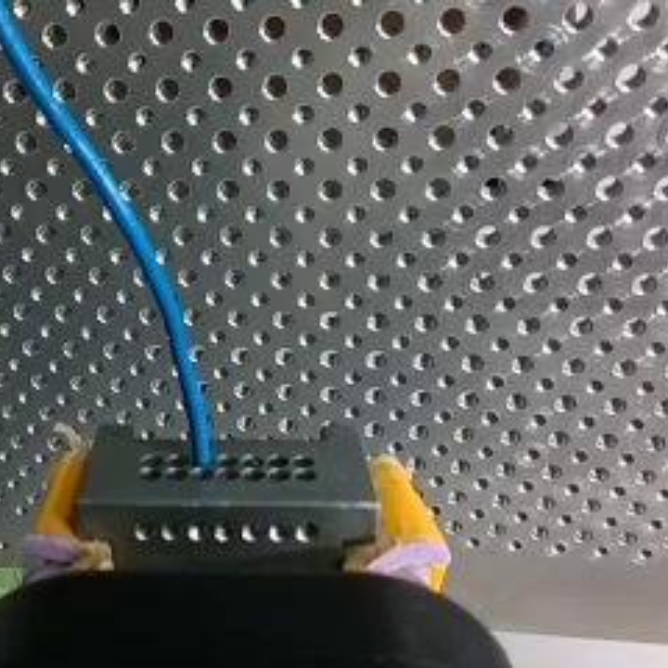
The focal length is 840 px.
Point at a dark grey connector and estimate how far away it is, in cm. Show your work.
Pixel: (224, 510)
Endpoints: (70, 498), (374, 498)
Apparent span = 374 - 70 = 304 px
Physical span ~ 4.2 cm
Distance from the camera = focal length * physical span / apparent span = 840 * 4.2 / 304 = 11.6 cm
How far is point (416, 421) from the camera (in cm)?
38.3
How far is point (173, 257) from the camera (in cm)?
35.3
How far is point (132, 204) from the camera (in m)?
0.341
